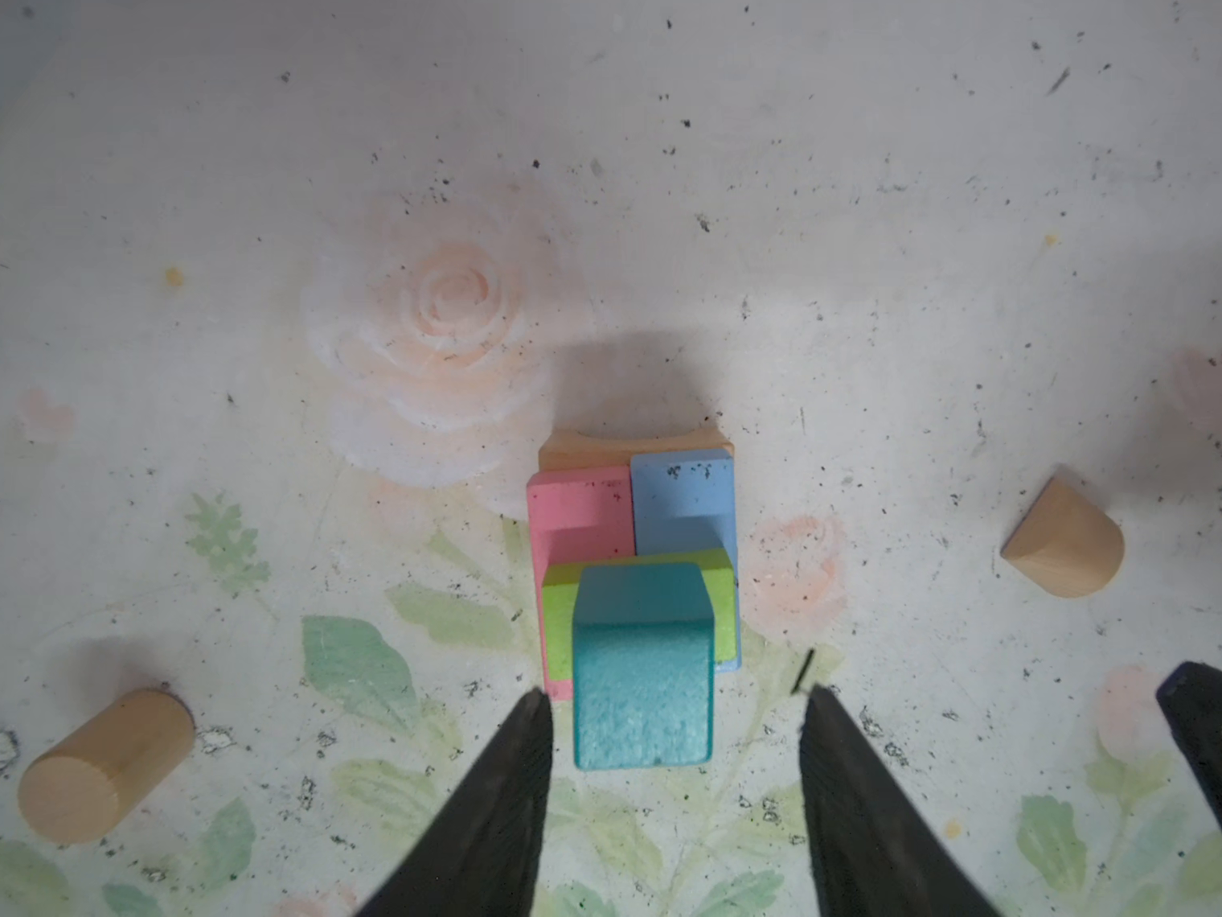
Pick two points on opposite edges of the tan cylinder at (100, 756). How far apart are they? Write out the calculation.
Physical size ≈ 2.9 cm
Endpoints: (79, 728), (137, 805)
Size in pixels = sqrt((137 - 79)^2 + (805 - 728)^2) = 96 px
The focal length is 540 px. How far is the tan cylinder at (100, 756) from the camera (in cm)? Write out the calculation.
Depth = focal length * physical size / size in pixels = 540 * 2.9 / 96 = 16.3 cm
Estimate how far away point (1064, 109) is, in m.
0.191
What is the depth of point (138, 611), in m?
0.186
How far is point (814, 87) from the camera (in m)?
0.183
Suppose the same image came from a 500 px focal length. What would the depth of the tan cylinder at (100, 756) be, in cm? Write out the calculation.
Depth = focal length * physical size / size in pixels = 500 * 2.9 / 96 = 15.1 cm
